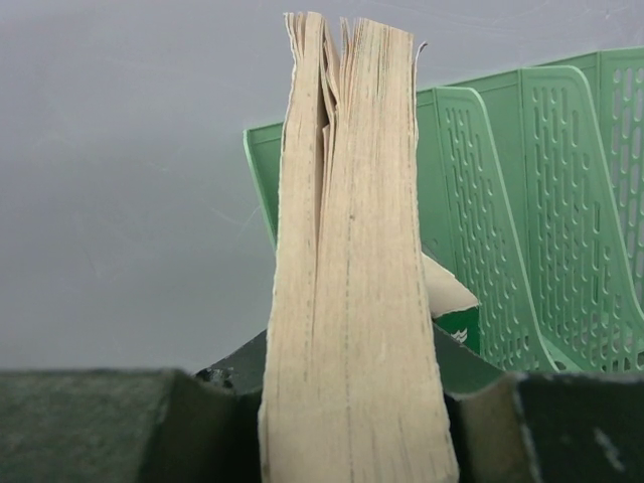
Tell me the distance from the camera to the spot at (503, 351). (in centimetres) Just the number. 35.4
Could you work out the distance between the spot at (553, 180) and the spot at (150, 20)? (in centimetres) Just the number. 33.2
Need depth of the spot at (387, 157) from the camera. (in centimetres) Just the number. 8.6
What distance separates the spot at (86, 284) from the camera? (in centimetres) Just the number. 37.3
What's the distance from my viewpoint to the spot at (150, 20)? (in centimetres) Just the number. 31.4
